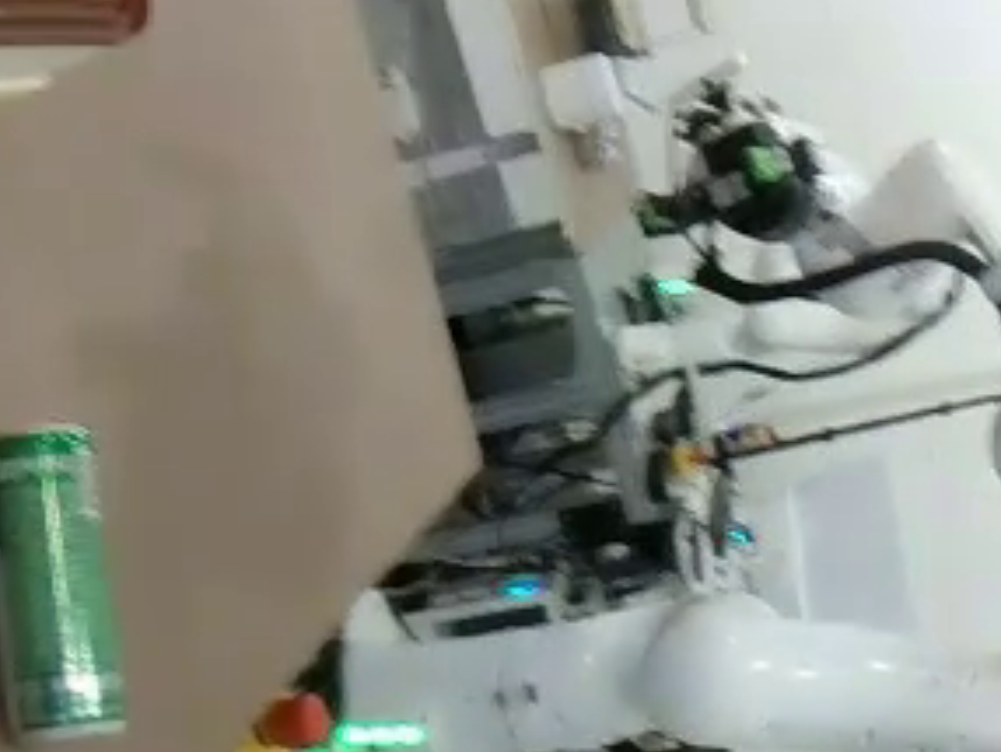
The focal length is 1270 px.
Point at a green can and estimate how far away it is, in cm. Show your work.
Location: (54, 613)
Opposite edges: (31, 432), (69, 734)
Apparent size = √((69 - 31)² + (734 - 432)²) = 304 px
Actual size ≈ 12.9 cm
Distance from the camera = focal length × actual size / apparent size = 1270 × 12.9 / 304 = 53.9 cm
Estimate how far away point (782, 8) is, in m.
4.234
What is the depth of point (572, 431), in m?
2.976
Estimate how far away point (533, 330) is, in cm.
296.9
